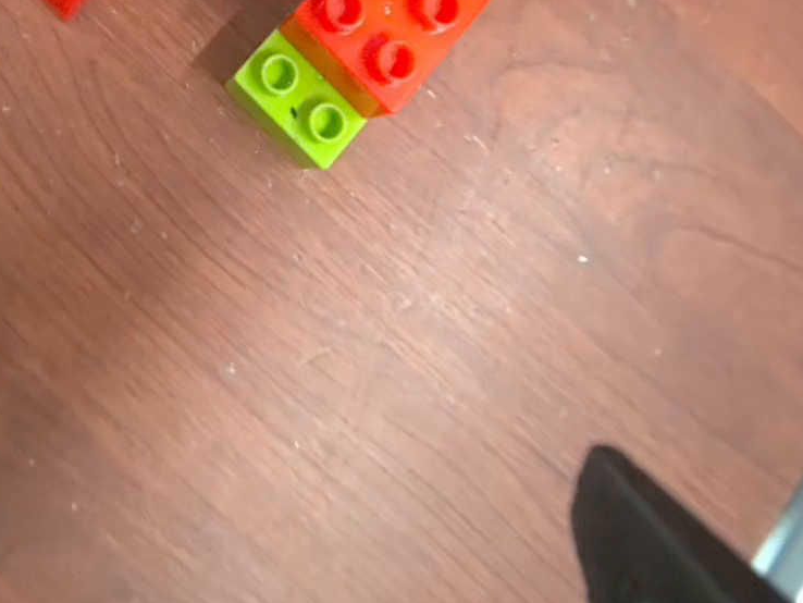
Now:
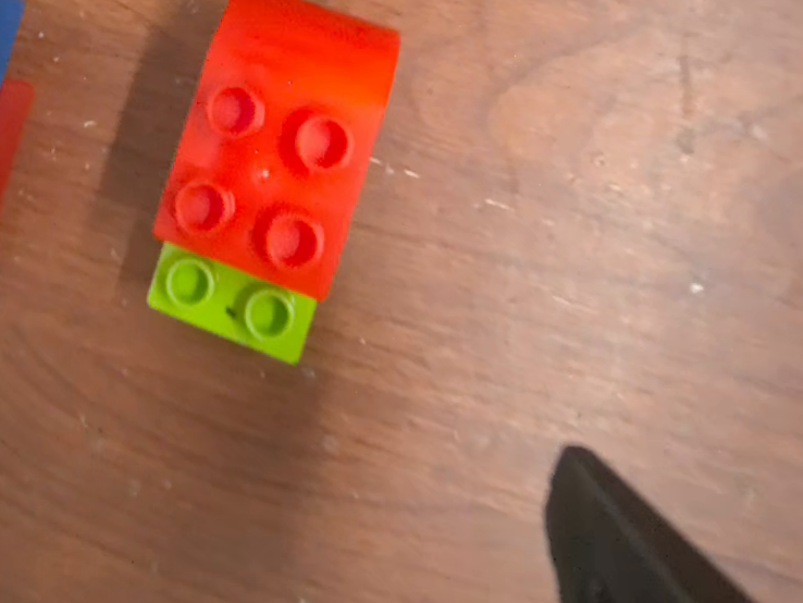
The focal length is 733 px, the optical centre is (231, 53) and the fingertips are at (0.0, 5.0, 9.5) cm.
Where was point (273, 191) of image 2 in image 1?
[389, 25]
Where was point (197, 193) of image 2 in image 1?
out of view
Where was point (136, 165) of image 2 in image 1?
out of view
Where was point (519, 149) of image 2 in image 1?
[508, 112]
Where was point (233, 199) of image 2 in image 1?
[366, 14]
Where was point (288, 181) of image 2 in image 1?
[405, 23]
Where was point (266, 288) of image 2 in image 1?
[332, 102]
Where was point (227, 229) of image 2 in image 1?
[355, 32]
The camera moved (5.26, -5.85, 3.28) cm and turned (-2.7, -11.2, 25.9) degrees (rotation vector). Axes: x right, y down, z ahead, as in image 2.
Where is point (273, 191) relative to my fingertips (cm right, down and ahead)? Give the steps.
Same point in image 1: (389, 25)
Lens distortion: small
With the camera's turn undone = (389, 25) rotated by (2.7, 11.2, -25.9) degrees = (505, -115)
Disparity in y = -115 - 191 = -306 px
Pixels from centre = -115 - 53 = -168 px
Depth = (focal length × move down - pixels from centre × move ahead) / disparity = (733 × (-5.85) - (-168) × 3.28) / (-306) = (-4288.05 - (-551.04)) / (-306) = -3737.01 / (-306) = 12.2 cm
Right of the camera ≈ 0.7 cm
Down from the camera ≈ 2.1 cm
Offset = (right, down, depth) - fingertips = (0.7, 2.1, 12.2) - (0.0, 5.0, 9.5) = (0.7, -2.9, 2.7) cm
Would the fingertips close on that exact spot? no
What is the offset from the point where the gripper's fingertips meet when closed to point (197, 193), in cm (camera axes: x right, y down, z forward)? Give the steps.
Same point in image 1: out of view, so can't triangulate
Depth by eye ≈ 12.6 cm
Right of the camera ≈ -0.6 cm
Down from the camera ≈ 2.2 cm
Offset = (right, down, depth) - fingertips = (-0.6, 2.2, 12.6) - (0.0, 5.0, 9.5) = (-0.6, -2.8, 3.1) cm
Would the fingertips close on that exact spot? no
